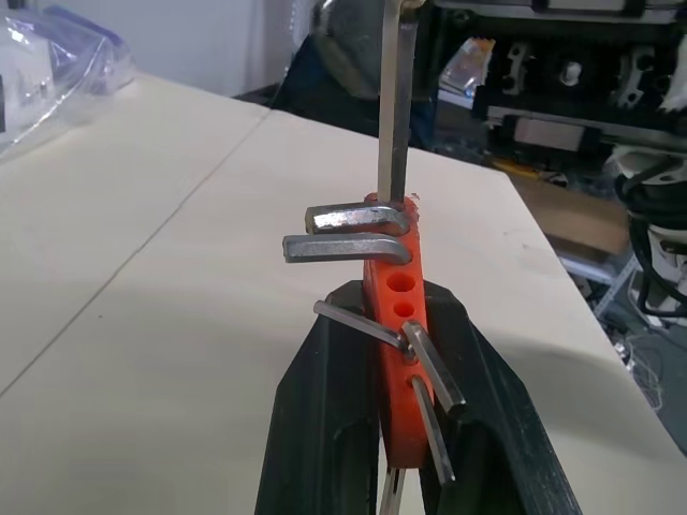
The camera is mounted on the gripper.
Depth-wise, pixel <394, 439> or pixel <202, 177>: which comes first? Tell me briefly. Closer: pixel <394, 439>
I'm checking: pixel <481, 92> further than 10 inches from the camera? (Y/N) N
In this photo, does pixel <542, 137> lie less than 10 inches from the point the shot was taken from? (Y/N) Y
